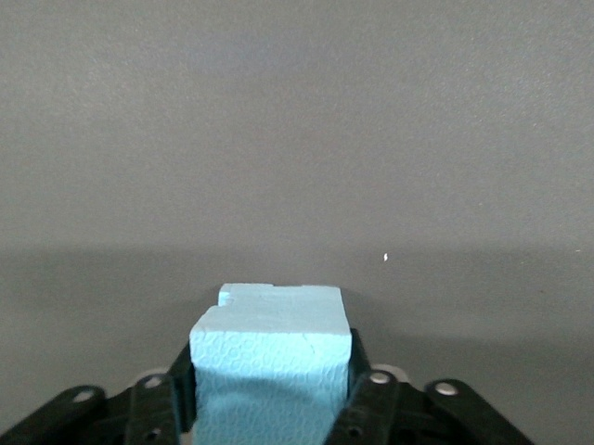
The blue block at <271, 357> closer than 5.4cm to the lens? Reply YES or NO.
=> NO
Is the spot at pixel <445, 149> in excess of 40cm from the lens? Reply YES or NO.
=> NO
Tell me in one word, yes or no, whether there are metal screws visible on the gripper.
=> Yes
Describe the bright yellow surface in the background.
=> The surface is grey, not yellow.
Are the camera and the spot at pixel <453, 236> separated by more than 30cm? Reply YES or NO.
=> NO
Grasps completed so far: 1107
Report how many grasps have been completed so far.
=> 1107 grasps
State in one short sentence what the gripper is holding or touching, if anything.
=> The gripper is holding a light blue foam-like block.
